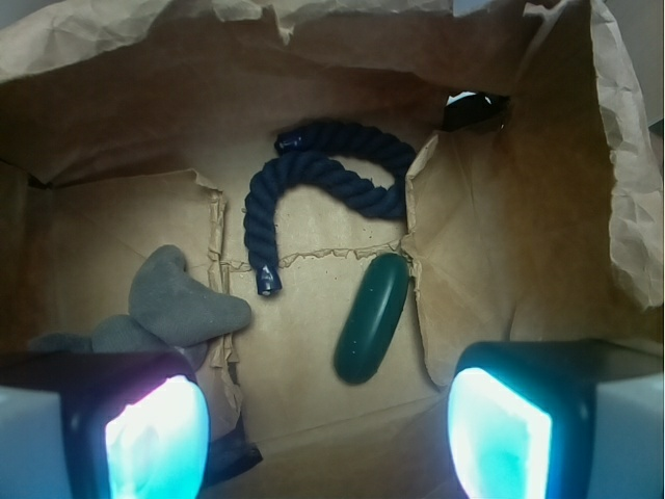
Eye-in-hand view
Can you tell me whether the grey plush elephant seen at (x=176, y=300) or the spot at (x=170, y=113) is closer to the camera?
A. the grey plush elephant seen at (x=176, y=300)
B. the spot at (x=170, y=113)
A
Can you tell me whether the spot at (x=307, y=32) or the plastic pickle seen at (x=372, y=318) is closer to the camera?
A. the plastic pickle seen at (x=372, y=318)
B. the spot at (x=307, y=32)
B
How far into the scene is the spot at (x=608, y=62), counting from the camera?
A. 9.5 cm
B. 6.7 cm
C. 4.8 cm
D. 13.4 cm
A
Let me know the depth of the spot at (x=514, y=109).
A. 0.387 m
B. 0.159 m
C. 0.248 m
B
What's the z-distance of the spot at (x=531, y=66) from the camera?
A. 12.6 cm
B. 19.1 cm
A
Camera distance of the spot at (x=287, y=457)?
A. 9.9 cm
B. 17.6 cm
B
